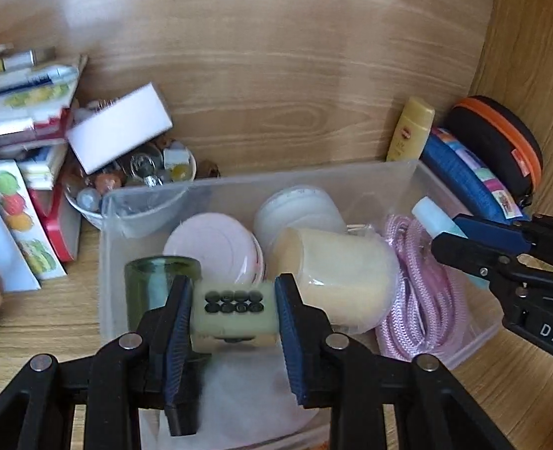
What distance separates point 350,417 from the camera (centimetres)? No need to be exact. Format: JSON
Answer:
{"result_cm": 6}
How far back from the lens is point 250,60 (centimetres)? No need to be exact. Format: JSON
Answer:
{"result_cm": 25}
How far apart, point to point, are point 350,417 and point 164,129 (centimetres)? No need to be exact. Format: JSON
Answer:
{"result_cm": 19}
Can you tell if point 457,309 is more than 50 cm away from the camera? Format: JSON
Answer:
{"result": false}
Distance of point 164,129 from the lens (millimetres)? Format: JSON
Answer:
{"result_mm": 190}
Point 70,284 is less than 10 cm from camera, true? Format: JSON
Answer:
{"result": false}
